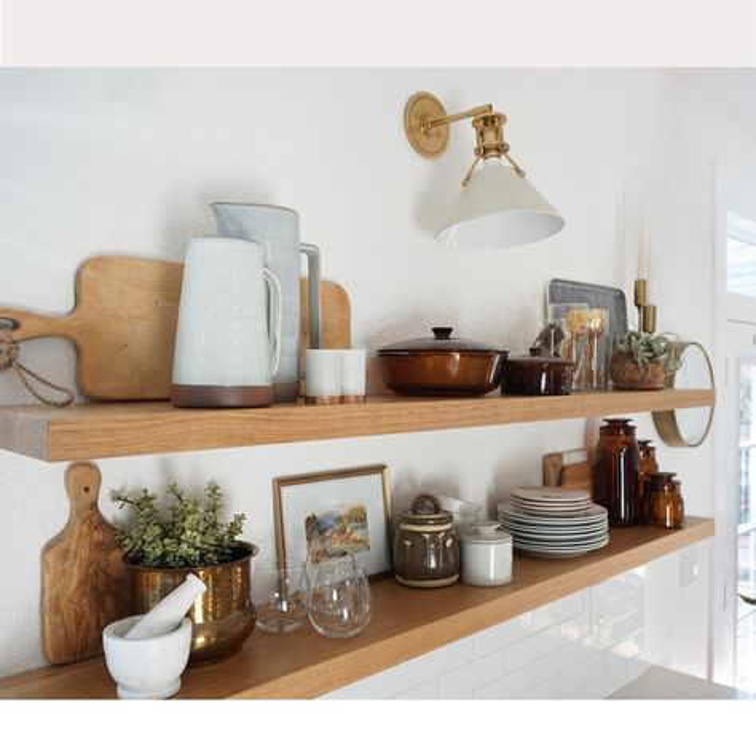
* **width (the white ceramic pitcher at pixel (227,326)):** 15 centimetres.
* **the dutch oven lid at pixel (437,345) longest visible dimension:** 21 centimetres.
* **the dutch oven lid at pixel (437,345) depth estimate:** 187 centimetres.
